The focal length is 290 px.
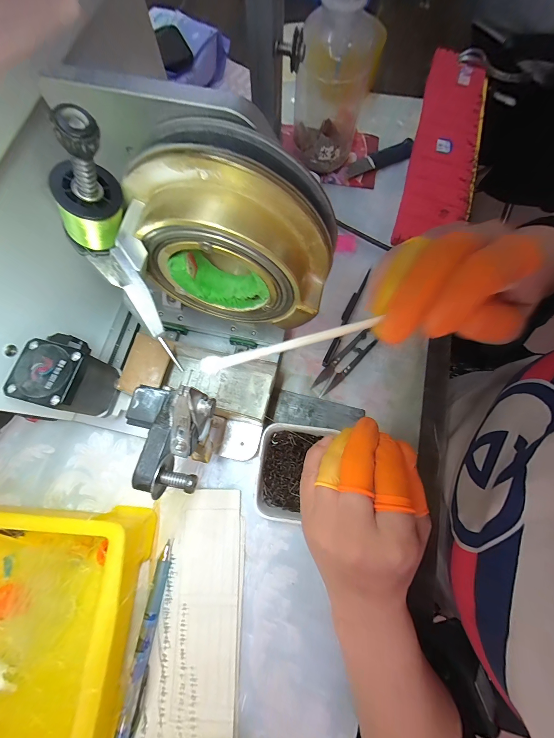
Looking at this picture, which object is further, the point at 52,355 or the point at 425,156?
the point at 425,156

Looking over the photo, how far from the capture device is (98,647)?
0.18m

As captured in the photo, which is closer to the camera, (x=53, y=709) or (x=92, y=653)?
(x=92, y=653)

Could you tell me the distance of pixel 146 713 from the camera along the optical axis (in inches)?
8.82

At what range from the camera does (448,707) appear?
0.594 feet

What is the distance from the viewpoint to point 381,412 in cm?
29.2

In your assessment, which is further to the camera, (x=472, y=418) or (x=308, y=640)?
(x=472, y=418)

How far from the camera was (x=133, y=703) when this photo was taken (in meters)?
0.22

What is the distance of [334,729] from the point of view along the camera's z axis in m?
0.22

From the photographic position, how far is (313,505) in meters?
0.17

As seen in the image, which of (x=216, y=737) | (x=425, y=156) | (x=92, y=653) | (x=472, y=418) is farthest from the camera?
(x=425, y=156)

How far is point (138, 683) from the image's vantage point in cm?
22.2

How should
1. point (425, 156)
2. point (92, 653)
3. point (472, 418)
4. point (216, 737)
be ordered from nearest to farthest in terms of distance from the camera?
1. point (92, 653)
2. point (216, 737)
3. point (472, 418)
4. point (425, 156)

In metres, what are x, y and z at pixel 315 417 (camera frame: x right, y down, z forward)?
(0.039, 0.048, 0.289)

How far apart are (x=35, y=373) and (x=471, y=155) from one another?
498mm

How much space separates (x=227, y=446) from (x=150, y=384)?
0.09 m

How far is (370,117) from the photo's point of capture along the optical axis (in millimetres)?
386

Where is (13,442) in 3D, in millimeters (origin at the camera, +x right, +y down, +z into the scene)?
(-258, 72, 280)

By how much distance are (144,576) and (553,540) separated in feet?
0.98

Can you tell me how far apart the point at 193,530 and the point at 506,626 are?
226 millimetres

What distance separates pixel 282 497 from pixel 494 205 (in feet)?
3.05

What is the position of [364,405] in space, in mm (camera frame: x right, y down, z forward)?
(91, 38, 297)

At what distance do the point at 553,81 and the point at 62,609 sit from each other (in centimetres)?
104.1
